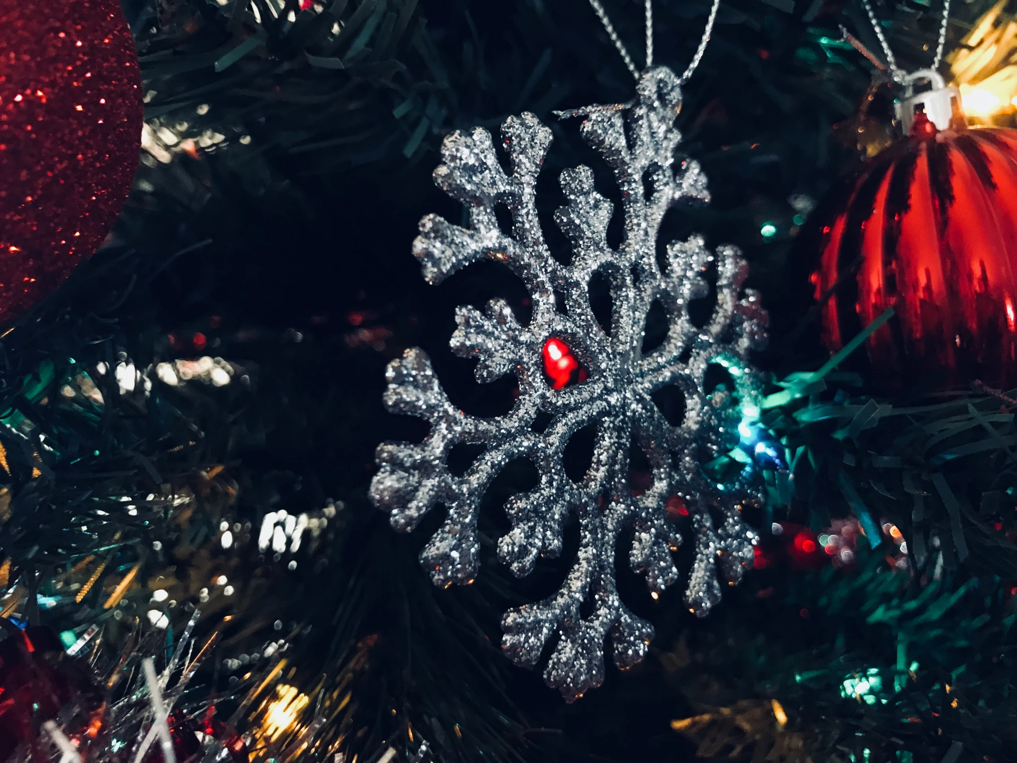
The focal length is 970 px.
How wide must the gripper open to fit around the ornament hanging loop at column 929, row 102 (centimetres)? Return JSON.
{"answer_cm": 1.1}

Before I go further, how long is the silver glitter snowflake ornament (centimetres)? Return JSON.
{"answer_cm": 9.4}

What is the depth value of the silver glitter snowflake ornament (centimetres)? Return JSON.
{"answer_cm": 15.6}

